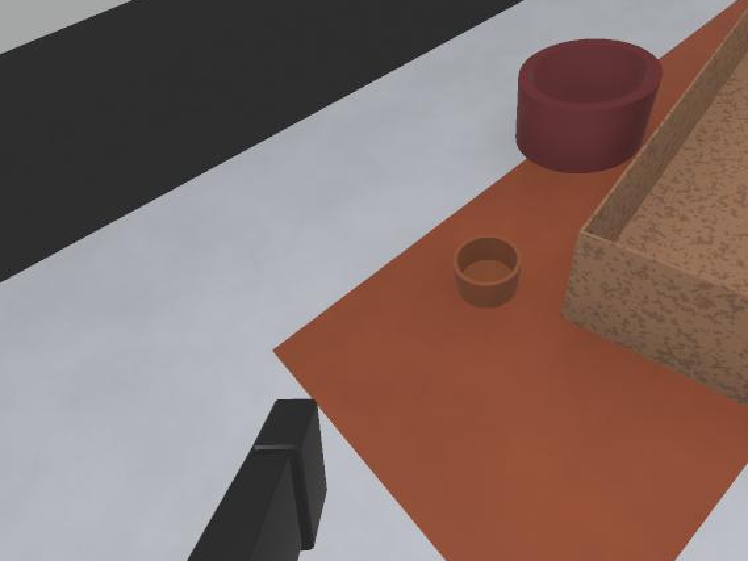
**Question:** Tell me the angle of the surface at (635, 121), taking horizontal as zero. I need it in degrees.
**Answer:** about 89 deg

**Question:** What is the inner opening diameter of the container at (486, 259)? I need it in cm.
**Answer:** about 3 cm

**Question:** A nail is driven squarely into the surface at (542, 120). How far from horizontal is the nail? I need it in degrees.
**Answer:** about 0 deg

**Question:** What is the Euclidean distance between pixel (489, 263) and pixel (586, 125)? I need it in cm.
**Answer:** about 11 cm

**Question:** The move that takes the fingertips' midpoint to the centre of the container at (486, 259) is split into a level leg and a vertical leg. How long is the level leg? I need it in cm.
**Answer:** about 14 cm

